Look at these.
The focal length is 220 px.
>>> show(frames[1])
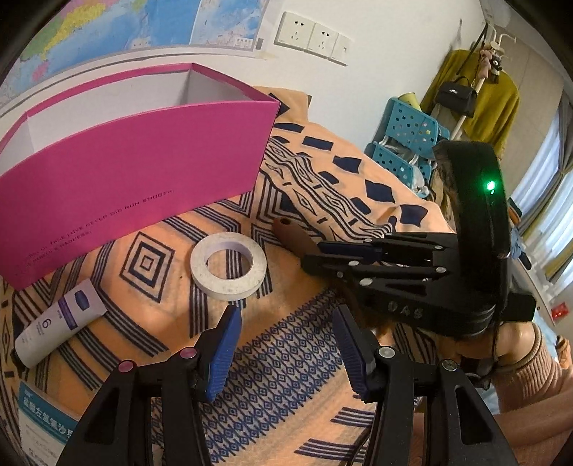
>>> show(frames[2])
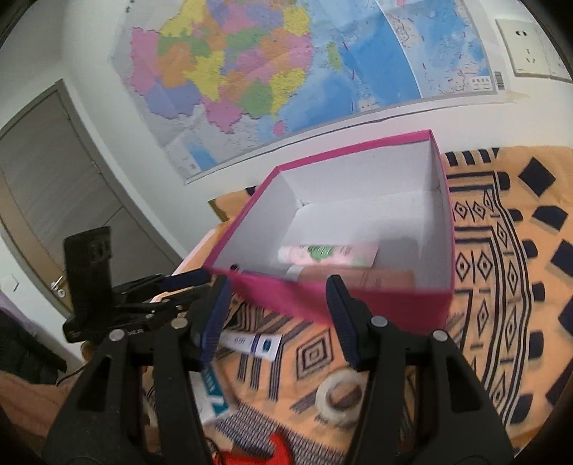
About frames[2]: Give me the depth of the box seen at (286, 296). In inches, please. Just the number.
8.5

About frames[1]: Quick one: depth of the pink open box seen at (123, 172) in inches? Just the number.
4.8

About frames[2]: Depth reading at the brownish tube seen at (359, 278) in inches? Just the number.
9.8

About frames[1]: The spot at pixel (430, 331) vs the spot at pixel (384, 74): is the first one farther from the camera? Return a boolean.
False

